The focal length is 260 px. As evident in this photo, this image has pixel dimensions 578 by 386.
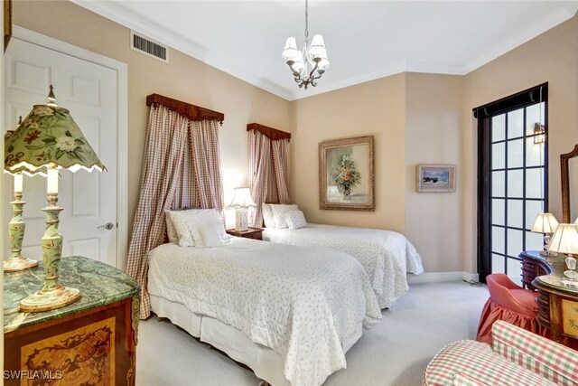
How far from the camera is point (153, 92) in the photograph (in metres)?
3.12

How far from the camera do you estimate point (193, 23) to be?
118 inches

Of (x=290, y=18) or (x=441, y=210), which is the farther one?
(x=441, y=210)

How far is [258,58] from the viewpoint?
3785 mm

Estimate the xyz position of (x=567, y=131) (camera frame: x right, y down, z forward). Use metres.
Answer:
(2.90, -0.64, 2.75)

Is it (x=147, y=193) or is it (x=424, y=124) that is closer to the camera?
(x=147, y=193)

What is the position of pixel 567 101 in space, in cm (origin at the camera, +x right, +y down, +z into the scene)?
(291, -95, 276)

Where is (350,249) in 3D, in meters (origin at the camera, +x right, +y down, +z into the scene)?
(0.77, 0.71, 3.28)

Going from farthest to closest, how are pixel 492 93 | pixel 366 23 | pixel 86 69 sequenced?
pixel 492 93 > pixel 366 23 > pixel 86 69

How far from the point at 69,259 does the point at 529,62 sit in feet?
16.2

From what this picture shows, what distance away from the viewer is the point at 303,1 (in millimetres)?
2633

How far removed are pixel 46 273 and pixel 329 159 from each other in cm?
417

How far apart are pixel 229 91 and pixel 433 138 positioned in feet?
10.5

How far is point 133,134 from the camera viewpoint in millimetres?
2922

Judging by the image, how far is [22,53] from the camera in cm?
220

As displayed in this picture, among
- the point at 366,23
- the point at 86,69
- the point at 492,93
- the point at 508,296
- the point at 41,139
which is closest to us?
the point at 41,139

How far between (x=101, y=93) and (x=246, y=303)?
2.50 metres

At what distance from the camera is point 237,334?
206 cm

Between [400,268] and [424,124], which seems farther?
[424,124]

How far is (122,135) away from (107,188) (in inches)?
22.9

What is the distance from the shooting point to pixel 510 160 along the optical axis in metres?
3.61

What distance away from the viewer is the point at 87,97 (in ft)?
8.41

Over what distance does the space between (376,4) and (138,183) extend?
10.4 ft
